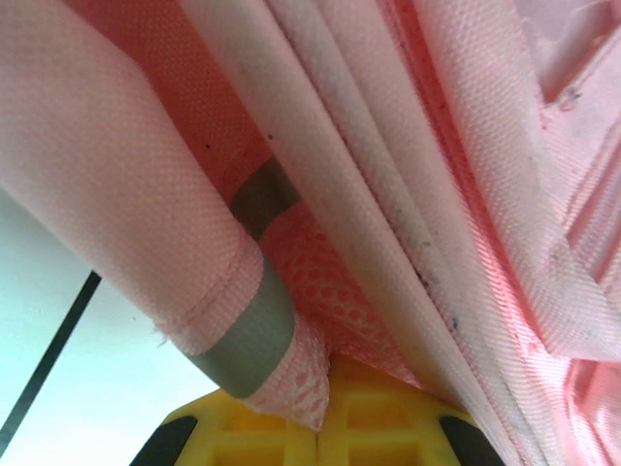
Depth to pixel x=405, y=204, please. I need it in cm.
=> Approximately 6.9 centimetres.
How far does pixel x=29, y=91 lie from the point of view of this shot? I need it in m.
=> Approximately 0.046 metres.
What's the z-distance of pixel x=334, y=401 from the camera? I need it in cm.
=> Approximately 6.8 centimetres.
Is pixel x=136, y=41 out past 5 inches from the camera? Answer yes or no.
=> No.
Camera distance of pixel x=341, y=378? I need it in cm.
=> Approximately 7.5 centimetres.
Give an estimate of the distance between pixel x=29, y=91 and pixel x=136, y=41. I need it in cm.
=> Approximately 3.4 centimetres.
